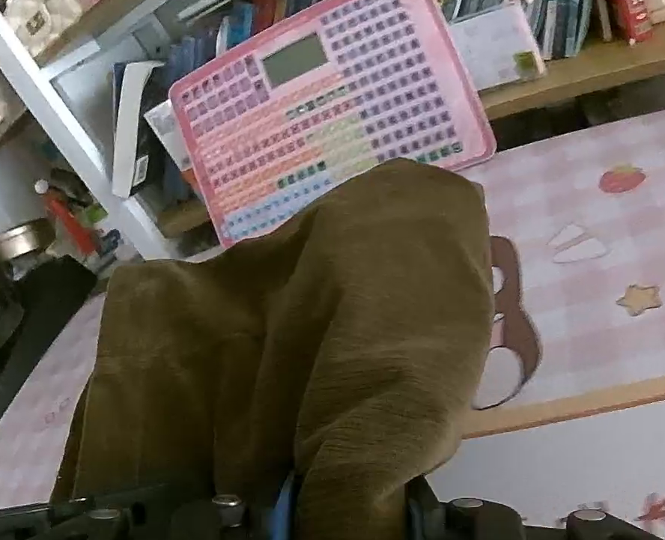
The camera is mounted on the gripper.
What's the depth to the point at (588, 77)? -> Approx. 489 mm.
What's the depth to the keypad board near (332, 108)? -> Approx. 556 mm.
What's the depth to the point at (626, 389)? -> Approx. 286 mm.
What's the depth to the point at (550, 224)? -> Approx. 420 mm.
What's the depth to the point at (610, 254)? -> Approx. 367 mm.
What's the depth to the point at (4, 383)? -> Approx. 688 mm.
